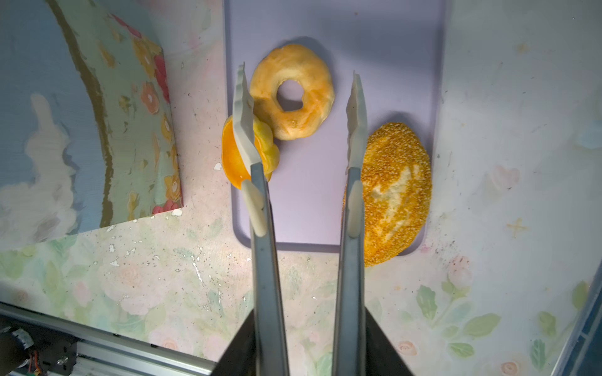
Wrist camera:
(1) Which direction, as seen by the camera, would carry the seeded loaf @ (x=397, y=189) toward the round orange bun @ (x=229, y=156) rather than away from it: left or right?
[1] right
[2] left
Solution: 2
(2) If a laser pointer held at the round orange bun @ (x=229, y=156) put its dot on the seeded loaf @ (x=397, y=189), in which direction across the image was it shining, left or right?
[1] right
[2] left
Solution: 1
